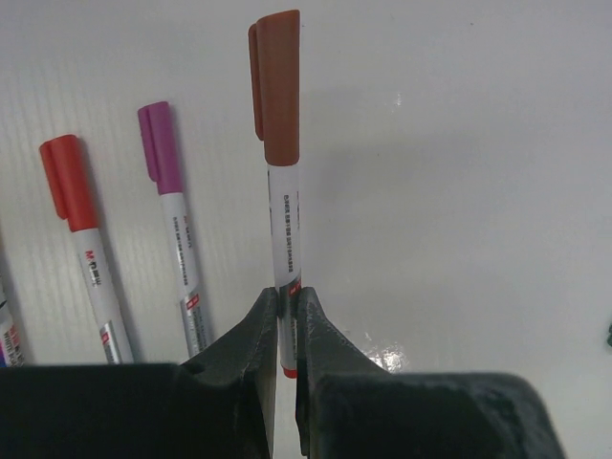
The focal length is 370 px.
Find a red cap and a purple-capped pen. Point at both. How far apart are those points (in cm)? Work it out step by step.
Red cap: pixel (60, 153), depth ≈ 15.3 cm
Purple-capped pen: pixel (156, 129), depth ≈ 16.0 cm
Offset across the image ≈ 3.9 cm
Depth offset = 16.0 − 15.3 = 0.7 cm
Straight-line distance = √(offset across the image² + depth offset²) = √(3.9² + 0.7²) = 4.0 cm
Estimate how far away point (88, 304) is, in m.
0.164
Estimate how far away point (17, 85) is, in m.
0.159
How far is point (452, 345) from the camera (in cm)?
20.1
